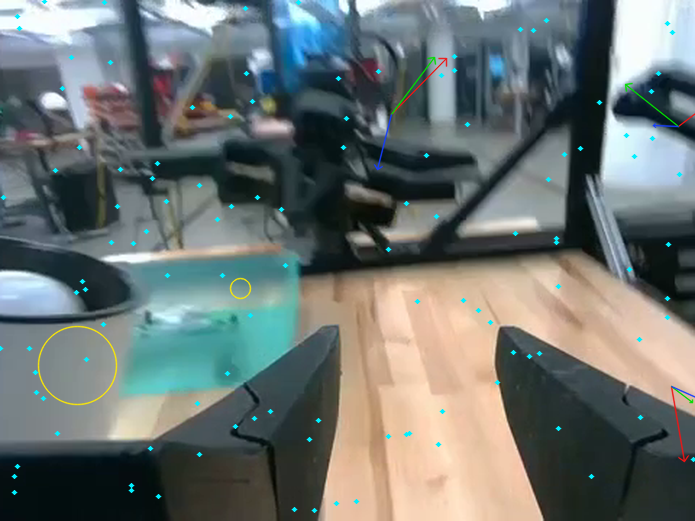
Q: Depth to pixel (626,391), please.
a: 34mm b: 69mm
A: b
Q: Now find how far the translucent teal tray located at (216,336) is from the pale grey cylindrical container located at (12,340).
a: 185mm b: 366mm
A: b
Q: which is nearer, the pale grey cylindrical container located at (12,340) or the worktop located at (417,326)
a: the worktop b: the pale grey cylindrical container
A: b
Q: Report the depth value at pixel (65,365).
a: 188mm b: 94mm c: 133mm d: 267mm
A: a
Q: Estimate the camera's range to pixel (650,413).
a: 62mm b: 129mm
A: a
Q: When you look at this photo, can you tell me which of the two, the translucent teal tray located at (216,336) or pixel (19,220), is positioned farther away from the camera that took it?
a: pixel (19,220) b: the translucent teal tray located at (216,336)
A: a
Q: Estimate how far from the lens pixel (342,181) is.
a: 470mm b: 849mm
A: a
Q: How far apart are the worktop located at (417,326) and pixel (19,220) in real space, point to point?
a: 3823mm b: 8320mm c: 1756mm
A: a
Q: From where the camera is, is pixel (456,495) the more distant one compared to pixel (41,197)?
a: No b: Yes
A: a
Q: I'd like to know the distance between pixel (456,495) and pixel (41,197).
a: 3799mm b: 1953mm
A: a
